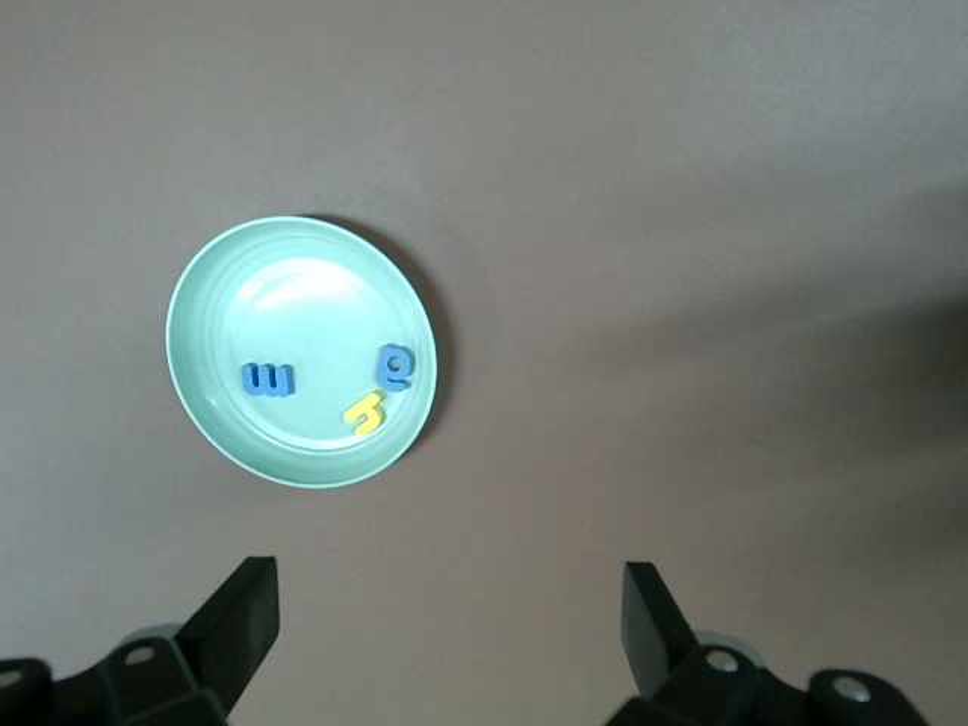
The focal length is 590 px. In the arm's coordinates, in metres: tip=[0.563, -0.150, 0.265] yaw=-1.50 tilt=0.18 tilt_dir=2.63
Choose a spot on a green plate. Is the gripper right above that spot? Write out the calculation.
Green plate: at (300, 336)
Spot straight below the gripper: (511, 366)
Offset right in the picture ≈ -0.156 m
Offset up in the picture ≈ 0.022 m
Picture right, in the arm's axes = (cos(yaw), sin(yaw)) = (cos(-1.50), sin(-1.50)) = (0.071, -0.997)
Picture up, in the arm's axes = (-sin(yaw), cos(yaw)) = (0.997, 0.071)
Move = offset right × picture right + offset up × picture up = -0.156 × (0.071, -0.997) + 0.022 × (0.997, 0.071) = (0.011, 0.157) m
Target = tip + move = (0.563, -0.150) + (0.011, 0.157) = (0.574, 0.007) m
Length of the move = √(0.011² + 0.157²) = 0.157 m
Lined up (within 0.02 m)? 0.157 ≥ 0.02, so no
